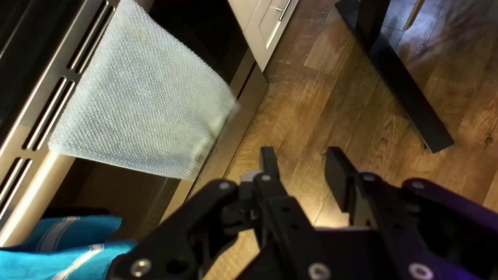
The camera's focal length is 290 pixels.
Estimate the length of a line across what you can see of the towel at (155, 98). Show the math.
Real span ≈ 24.9 cm
Endpoints: (121, 166), (184, 44)
Apparent span = √((184 - 121)² + (166 - 44)²) = 137 px
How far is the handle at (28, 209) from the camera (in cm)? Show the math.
Real span ≈ 13.1 cm
Endpoints: (7, 246), (62, 154)
Apparent span = √((62 - 7)² + (246 - 154)²) = 107 px
Depth = focal length × real span / apparent span = 290 × 13.1 / 107 = 35.5 cm
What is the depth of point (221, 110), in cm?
82.3
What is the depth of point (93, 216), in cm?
54.5
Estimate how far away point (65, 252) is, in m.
0.431
